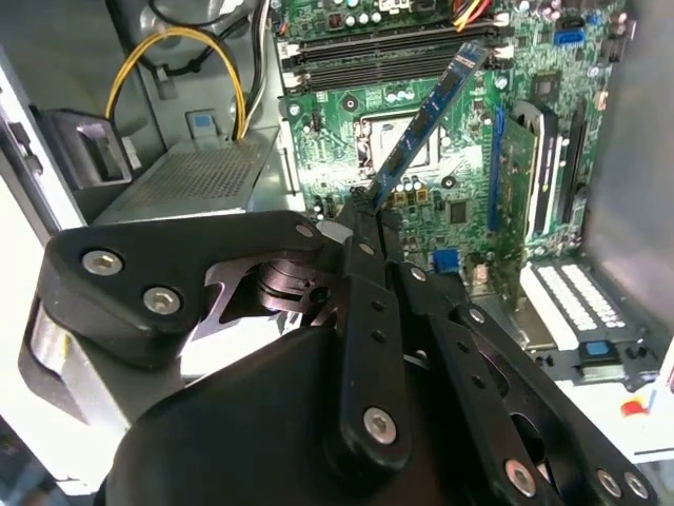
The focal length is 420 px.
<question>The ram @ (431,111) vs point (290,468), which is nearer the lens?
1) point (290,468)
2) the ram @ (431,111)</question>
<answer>1</answer>
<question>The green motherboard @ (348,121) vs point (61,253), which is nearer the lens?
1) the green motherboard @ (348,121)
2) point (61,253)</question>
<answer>2</answer>
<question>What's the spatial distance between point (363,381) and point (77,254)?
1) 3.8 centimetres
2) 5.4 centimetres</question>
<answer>2</answer>
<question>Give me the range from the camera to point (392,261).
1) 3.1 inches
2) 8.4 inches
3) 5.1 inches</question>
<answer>3</answer>
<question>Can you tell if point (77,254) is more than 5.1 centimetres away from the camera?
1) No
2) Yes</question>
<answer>2</answer>
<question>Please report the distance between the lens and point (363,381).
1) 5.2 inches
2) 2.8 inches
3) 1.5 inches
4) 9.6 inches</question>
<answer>2</answer>
